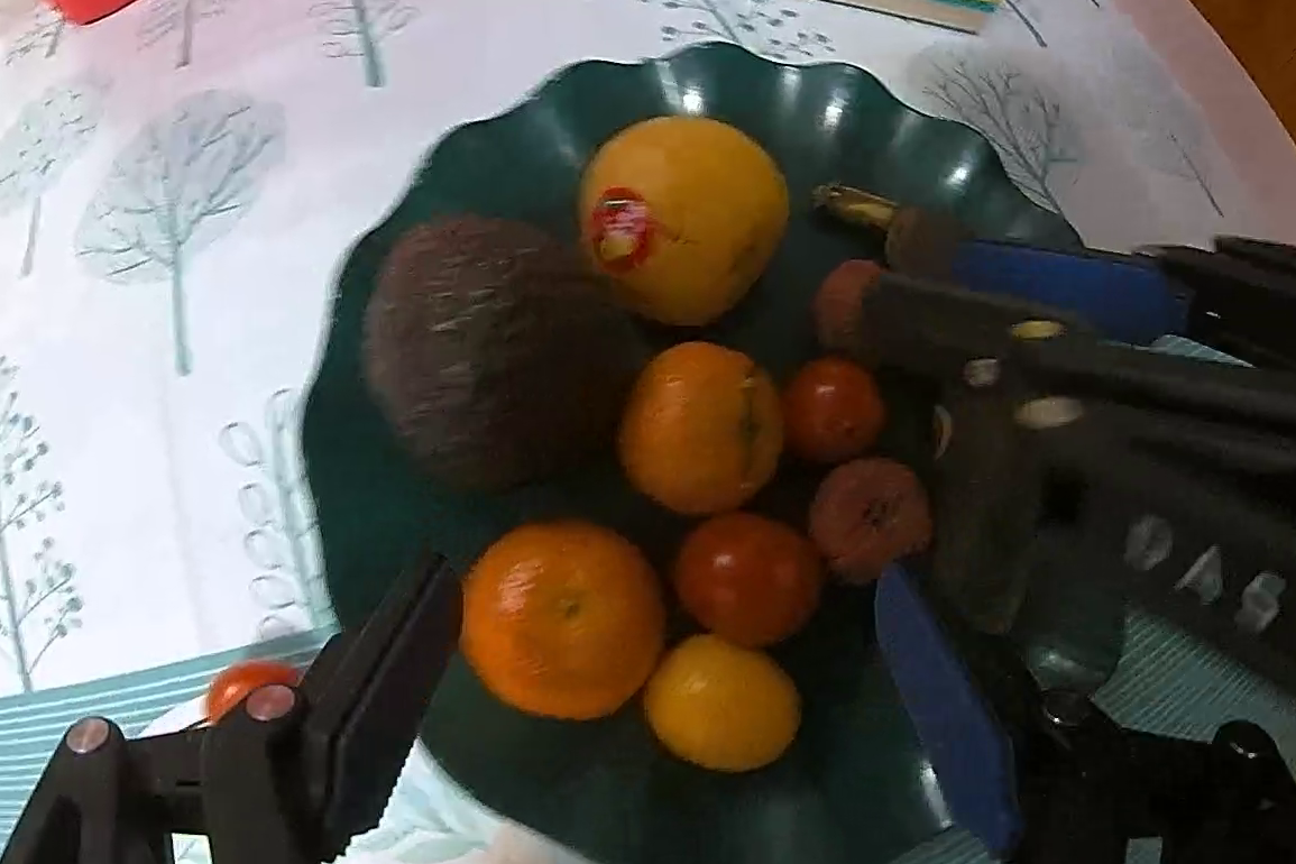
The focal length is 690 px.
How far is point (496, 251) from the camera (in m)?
0.139
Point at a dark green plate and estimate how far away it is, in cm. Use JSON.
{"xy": [847, 799], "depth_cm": 14.1}
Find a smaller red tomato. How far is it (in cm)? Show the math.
Pixel: (835, 414)
Endpoints: (829, 356), (838, 461)
Size in pixels = √((838 − 829)² + (461 − 356)²) = 105 px
Physical size ≈ 2.6 cm
Distance from the camera = focal length × physical size ÷ size in pixels = 690 × 2.6 ÷ 105 = 17.1 cm
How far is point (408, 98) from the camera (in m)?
0.217
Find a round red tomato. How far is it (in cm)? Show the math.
Pixel: (748, 577)
Endpoints: (727, 639), (767, 518)
Size in pixels = √((767 − 727)² + (639 − 518)²) = 127 px
Physical size ≈ 2.8 cm
Distance from the camera = focal length × physical size ÷ size in pixels = 690 × 2.8 ÷ 127 = 15.2 cm
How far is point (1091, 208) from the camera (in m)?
0.230
